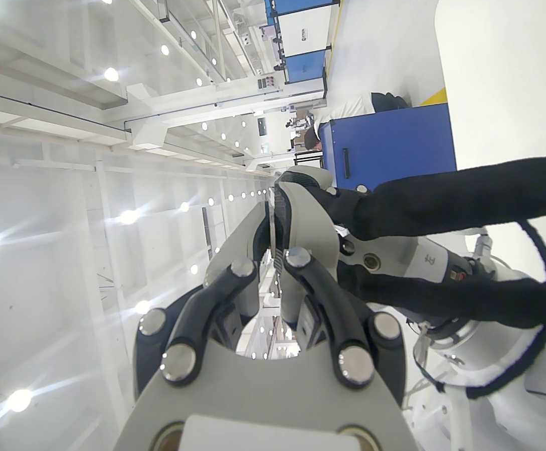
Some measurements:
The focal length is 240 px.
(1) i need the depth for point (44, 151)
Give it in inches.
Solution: 154.0
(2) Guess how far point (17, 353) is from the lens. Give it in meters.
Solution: 3.416
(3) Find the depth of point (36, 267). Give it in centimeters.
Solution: 376.0
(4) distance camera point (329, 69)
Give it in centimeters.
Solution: 493.0
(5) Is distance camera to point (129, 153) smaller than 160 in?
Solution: No.
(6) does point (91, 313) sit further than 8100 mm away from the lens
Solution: No.
